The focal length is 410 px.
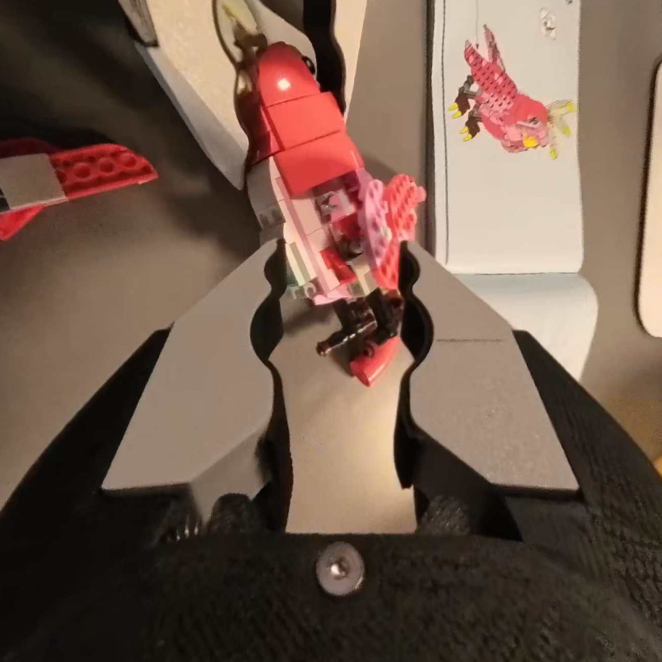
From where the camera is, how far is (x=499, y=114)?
233 millimetres

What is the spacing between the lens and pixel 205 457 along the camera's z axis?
7.1 cm

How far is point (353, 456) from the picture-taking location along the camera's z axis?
0.740ft

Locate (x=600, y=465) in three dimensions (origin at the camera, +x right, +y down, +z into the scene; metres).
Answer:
(0.043, 0.020, 0.067)

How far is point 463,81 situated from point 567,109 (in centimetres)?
9.3

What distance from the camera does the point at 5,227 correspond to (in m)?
0.146

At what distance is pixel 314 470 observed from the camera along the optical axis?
0.712ft

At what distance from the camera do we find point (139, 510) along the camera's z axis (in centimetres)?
6.5

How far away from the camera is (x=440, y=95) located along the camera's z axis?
0.213 metres

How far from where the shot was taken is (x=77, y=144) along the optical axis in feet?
0.503

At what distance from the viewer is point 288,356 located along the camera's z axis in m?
0.202

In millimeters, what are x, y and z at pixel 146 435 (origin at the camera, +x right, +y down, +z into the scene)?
(-31, 17, 75)

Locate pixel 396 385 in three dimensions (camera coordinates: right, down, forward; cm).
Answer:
(3.7, 2.7, 23.1)
